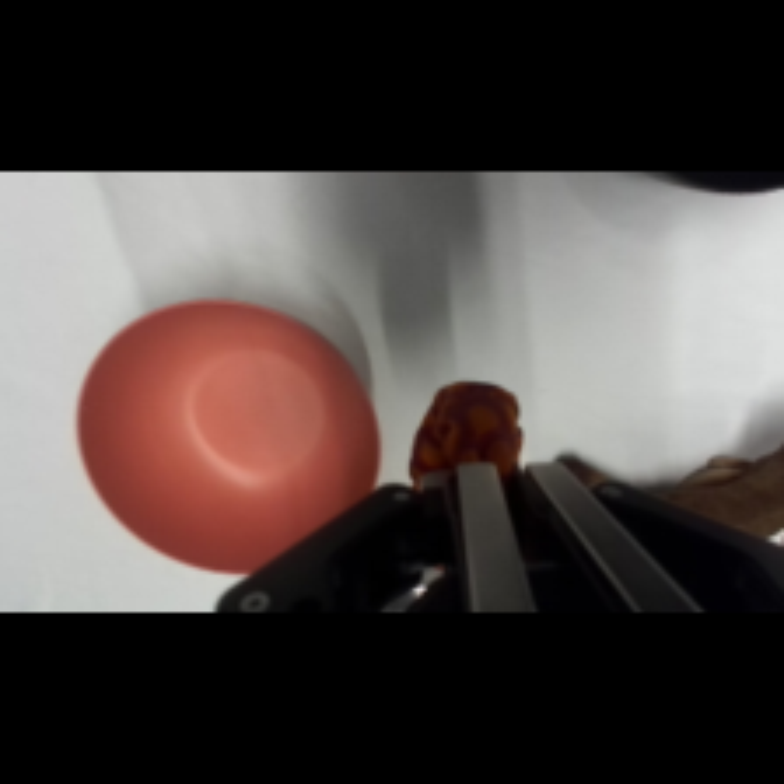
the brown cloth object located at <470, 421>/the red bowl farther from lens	The red bowl.
